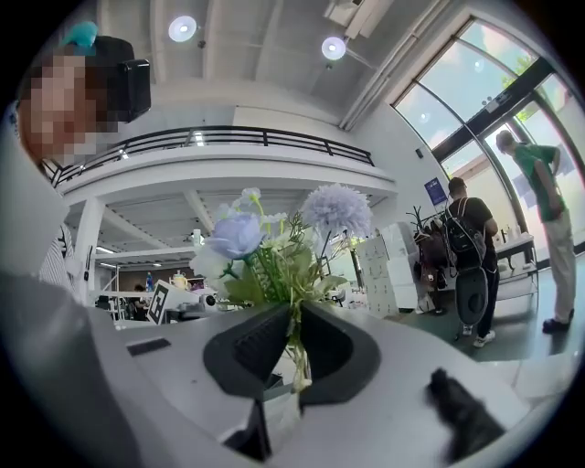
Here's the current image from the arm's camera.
The railed balcony near (228, 138) lies at roughly 2.1 meters from the camera.
Point (408, 273) lies at roughly 2.1 meters from the camera.
Point (367, 131) lies at roughly 3.1 meters from the camera.
Point (320, 139) lies at roughly 2.7 meters from the camera.
Point (389, 148) lies at roughly 2.6 meters from the camera.
Point (420, 188) lies at roughly 2.1 meters from the camera.
